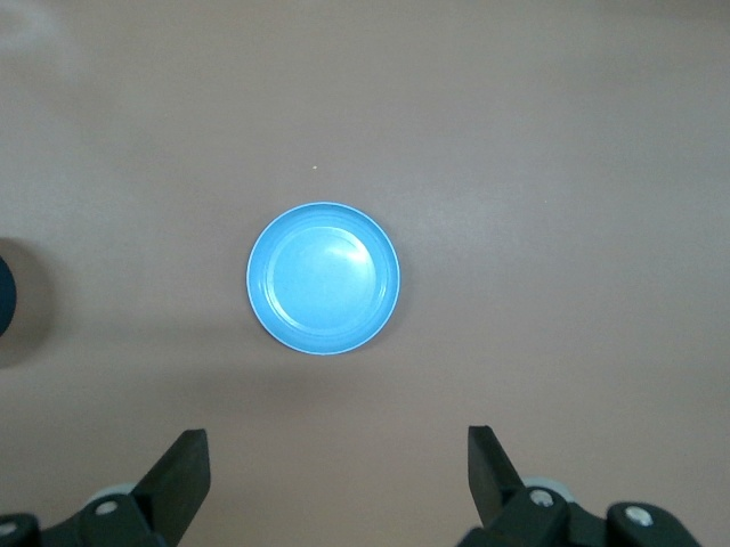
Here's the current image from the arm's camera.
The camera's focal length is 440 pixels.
Question: Determine whether the plate is narrower than 0.3 m. Reply YES or NO.
Answer: YES

Question: Depth to the plate, please.
Answer: 0.580 m

